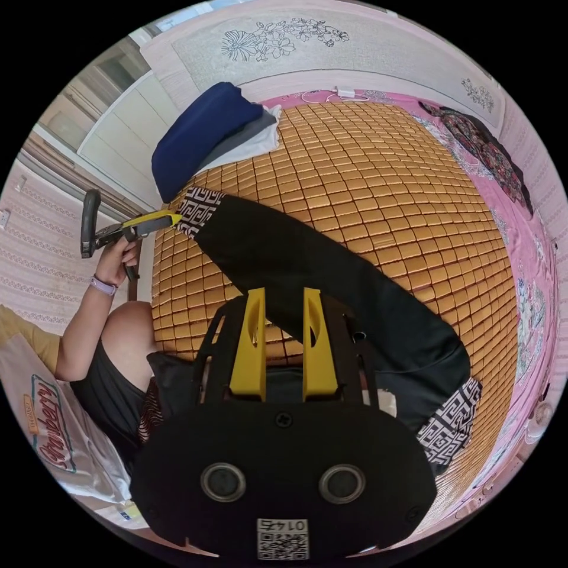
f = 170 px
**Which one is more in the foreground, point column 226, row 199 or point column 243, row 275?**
Point column 243, row 275.

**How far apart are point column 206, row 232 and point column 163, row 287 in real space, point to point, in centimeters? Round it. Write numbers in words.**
Sixteen centimetres.

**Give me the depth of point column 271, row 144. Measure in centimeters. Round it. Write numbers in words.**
Thirty-one centimetres.

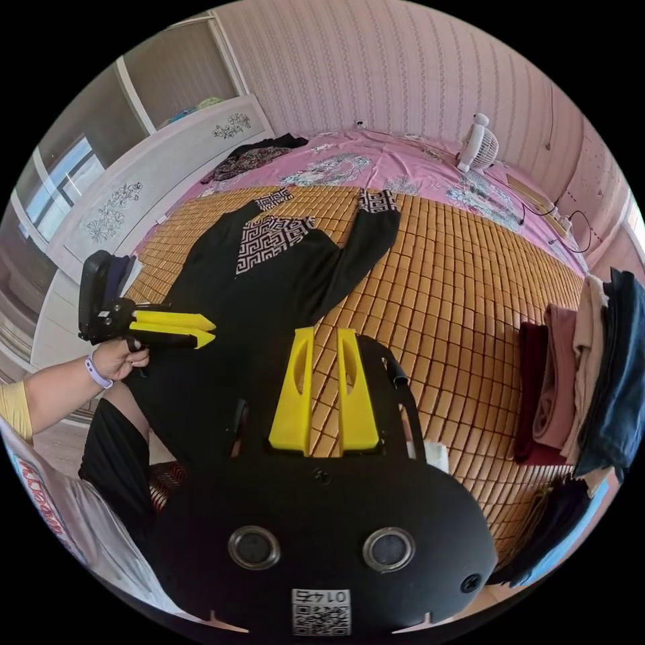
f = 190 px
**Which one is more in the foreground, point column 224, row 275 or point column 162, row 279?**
Point column 224, row 275.

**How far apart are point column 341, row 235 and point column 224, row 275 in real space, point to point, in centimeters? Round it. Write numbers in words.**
Twenty-six centimetres.

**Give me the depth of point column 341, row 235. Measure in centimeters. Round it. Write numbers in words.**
Thirty-six centimetres.

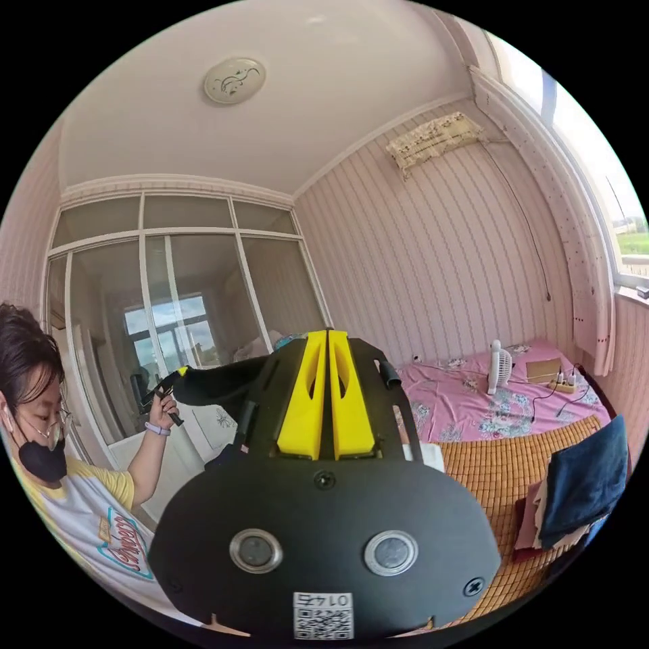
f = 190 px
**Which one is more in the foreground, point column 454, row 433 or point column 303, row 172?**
Point column 454, row 433.

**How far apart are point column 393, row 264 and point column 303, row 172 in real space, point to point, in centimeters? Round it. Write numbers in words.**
One hundred forty-nine centimetres.

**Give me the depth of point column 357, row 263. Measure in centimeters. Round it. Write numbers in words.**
One hundred eighty-five centimetres.

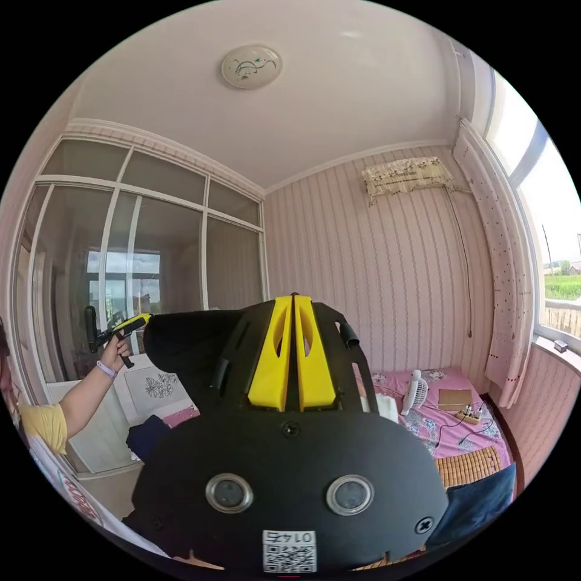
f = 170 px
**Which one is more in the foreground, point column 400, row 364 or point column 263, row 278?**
Point column 400, row 364.

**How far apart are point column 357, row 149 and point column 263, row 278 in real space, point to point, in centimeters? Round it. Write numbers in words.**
One hundred ninety-three centimetres.

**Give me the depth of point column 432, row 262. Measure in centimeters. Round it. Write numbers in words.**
One hundred nineteen centimetres.

